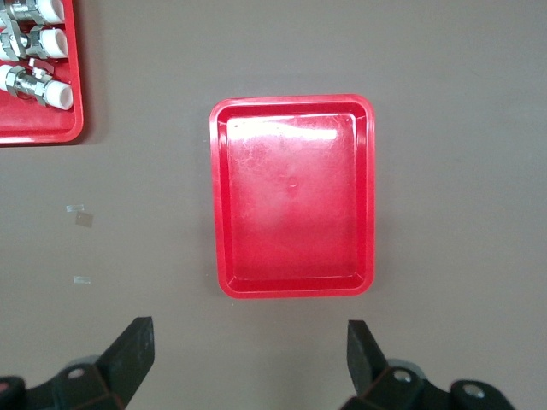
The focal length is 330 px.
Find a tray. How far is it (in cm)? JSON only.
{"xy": [295, 196], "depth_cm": 56.7}
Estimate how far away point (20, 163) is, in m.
0.568
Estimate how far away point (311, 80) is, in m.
0.543
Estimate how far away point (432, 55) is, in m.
0.536
